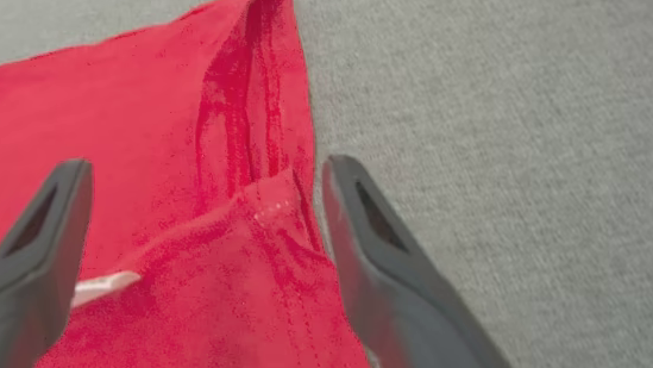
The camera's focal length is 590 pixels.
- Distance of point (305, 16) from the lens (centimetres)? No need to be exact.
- around 27 centimetres
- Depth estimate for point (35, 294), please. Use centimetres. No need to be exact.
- around 8 centimetres
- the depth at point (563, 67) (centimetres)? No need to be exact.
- around 22 centimetres
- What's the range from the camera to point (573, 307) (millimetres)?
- around 171 millimetres
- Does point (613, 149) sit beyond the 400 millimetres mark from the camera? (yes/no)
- no
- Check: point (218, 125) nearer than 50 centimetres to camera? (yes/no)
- yes
